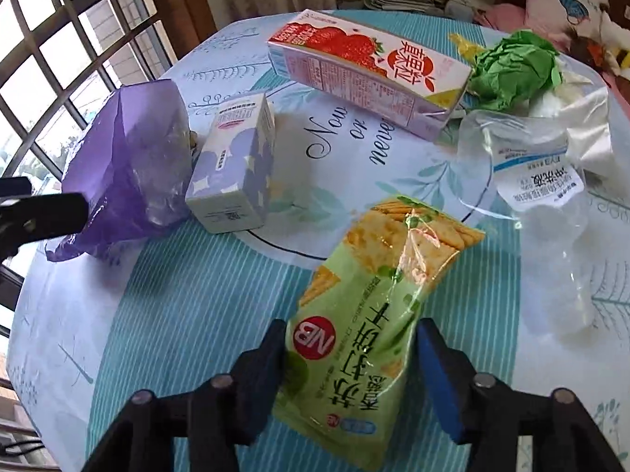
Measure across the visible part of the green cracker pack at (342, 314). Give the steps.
Real size ~ 4.7 cm
Edges: (302, 296), (410, 344)
Apparent size = sqrt((410 - 302)**2 + (344 - 296)**2) = 118 px
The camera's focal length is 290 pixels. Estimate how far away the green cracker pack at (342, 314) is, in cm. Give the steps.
Depth = focal length * real size / apparent size = 290 * 4.7 / 118 = 11.6 cm
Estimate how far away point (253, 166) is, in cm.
14.1
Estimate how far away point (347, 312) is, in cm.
11.0
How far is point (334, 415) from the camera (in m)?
0.097
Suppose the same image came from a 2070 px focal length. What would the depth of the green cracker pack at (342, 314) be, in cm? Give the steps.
Depth = focal length * real size / apparent size = 2070 * 4.7 / 118 = 82.4 cm
